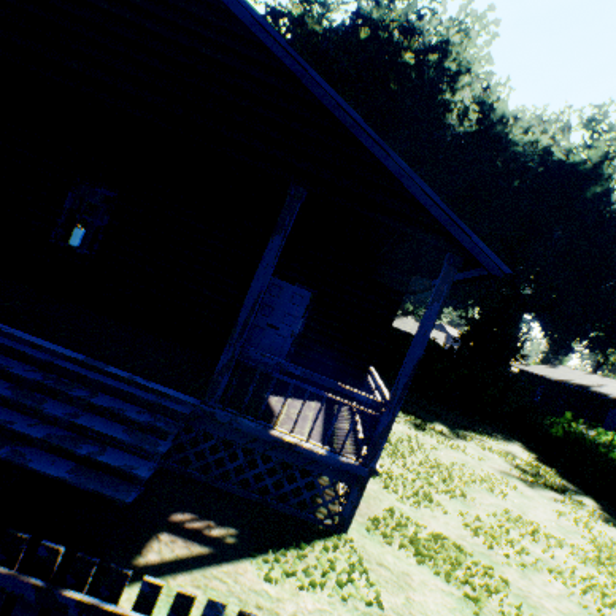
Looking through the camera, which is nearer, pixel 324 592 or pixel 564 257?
pixel 324 592

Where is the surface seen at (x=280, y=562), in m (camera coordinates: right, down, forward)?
(-0.30, 3.07, 6.13)

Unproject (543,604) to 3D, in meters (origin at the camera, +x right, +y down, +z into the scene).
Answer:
(3.74, 4.69, 7.45)

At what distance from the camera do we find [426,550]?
7909mm

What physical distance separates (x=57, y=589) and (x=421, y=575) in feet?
18.2

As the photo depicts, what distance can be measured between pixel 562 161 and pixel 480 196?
310 inches

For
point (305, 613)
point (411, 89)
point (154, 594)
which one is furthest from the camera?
point (411, 89)

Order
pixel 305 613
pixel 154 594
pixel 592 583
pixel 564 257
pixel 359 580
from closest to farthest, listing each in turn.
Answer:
pixel 154 594 < pixel 305 613 < pixel 359 580 < pixel 592 583 < pixel 564 257

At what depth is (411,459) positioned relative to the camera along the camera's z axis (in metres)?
13.3

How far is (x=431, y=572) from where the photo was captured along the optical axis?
23.7 ft

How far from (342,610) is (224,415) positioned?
3030mm

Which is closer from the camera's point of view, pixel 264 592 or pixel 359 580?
pixel 264 592

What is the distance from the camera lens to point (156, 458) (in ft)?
22.6

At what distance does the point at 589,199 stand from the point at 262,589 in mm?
38443

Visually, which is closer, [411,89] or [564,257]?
[564,257]

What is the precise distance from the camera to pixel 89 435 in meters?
7.70

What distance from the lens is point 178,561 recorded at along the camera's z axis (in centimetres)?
551

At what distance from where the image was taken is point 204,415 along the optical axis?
7.60 meters

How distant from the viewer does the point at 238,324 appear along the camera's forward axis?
750cm

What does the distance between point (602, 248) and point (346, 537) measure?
120 feet

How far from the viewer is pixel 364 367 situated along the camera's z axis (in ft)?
40.6

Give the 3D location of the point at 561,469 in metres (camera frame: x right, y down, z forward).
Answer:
(12.12, 7.69, 22.54)

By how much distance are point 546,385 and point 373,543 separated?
45.8 m
